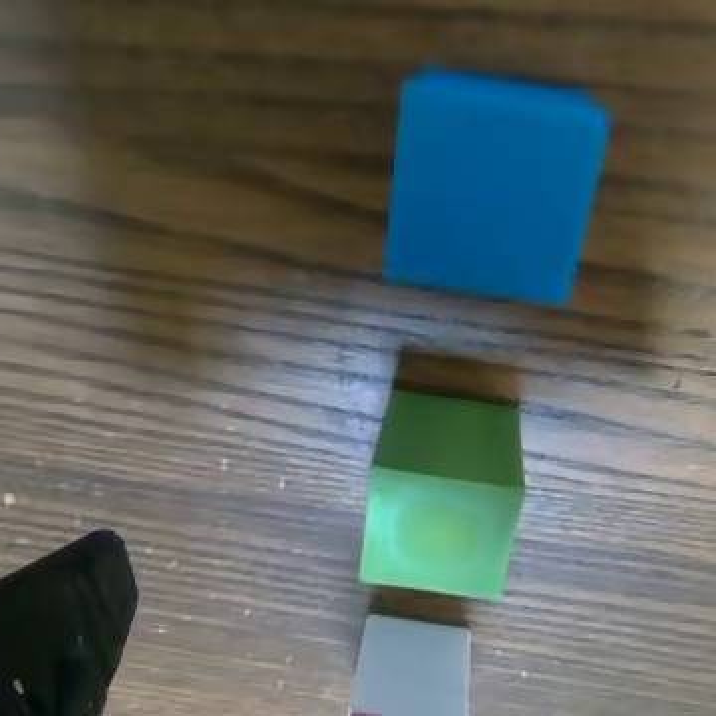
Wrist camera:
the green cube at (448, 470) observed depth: 11 cm
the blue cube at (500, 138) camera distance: 8 cm
